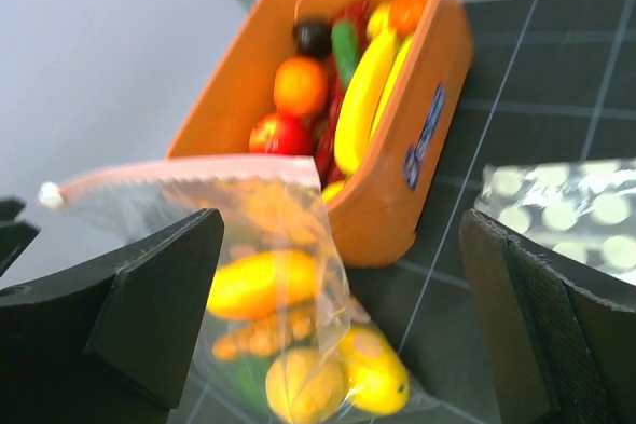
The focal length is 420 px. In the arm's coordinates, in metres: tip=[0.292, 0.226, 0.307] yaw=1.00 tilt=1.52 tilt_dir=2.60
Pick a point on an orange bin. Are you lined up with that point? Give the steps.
Orange bin: pixel (388, 190)
Spot straight below the gripper: (507, 374)
Error right in the picture ≈ -0.051 m
Error up in the picture ≈ 0.136 m
Picture right, in the arm's axes = (cos(yaw), sin(yaw)) = (cos(1.00), sin(1.00)) = (0.540, 0.841)
Picture up, in the arm's axes = (-sin(yaw), cos(yaw)) = (-0.841, 0.540)
Move = error right × picture right + error up × picture up = -0.051 × (0.540, 0.841) + 0.136 × (-0.841, 0.540) = (-0.142, 0.031) m
New position = tip + move = (0.292, 0.226) + (-0.142, 0.031) = (0.150, 0.257) m
Distance to move = √((-0.142)² + 0.031²) = 0.145 m
Lined up (within 0.02 m)? 0.145 ≥ 0.02, so no
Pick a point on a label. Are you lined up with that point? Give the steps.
Label: pixel (424, 136)
Spot straight below the gripper: (507, 374)
Error right in the picture ≈ -0.019 m
Error up in the picture ≈ 0.206 m
Picture right, in the arm's axes = (cos(yaw), sin(yaw)) = (cos(1.00), sin(1.00)) = (0.540, 0.841)
Picture up, in the arm's axes = (-sin(yaw), cos(yaw)) = (-0.841, 0.540)
Move = error right × picture right + error up × picture up = -0.019 × (0.540, 0.841) + 0.206 × (-0.841, 0.540) = (-0.184, 0.095) m
New position = tip + move = (0.292, 0.226) + (-0.184, 0.095) = (0.108, 0.321) m
Distance to move = √((-0.184)² + 0.095²) = 0.207 m
Lined up (within 0.02 m)? 0.207 ≥ 0.02, so no
